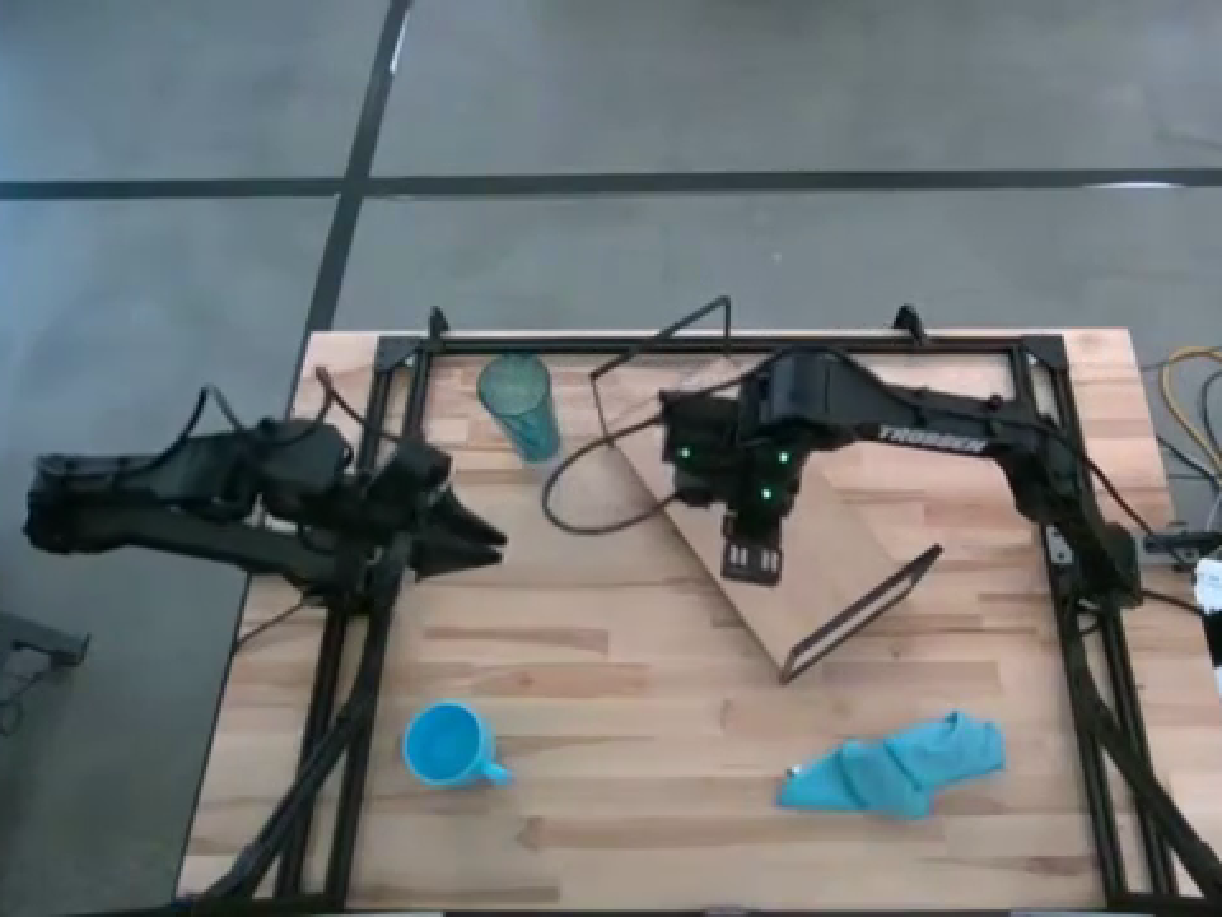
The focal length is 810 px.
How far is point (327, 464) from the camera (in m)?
0.643
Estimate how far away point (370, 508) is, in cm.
71.6
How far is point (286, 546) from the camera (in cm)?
89.7
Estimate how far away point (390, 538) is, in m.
0.726
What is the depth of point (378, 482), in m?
0.735
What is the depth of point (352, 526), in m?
0.716
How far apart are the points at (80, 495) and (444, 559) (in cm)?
32.4
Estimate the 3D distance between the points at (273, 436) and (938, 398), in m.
0.530
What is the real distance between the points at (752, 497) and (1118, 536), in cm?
44.3
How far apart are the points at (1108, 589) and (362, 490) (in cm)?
78.5
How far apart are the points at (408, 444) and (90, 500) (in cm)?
28.7
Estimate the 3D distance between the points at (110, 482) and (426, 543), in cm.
29.0
